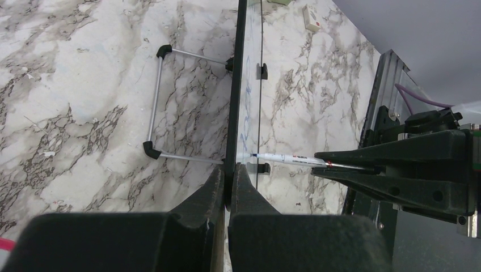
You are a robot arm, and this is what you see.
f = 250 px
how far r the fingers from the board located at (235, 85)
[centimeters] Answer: 5.1 cm
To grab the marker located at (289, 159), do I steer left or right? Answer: right
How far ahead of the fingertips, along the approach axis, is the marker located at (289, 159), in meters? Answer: 0.067 m
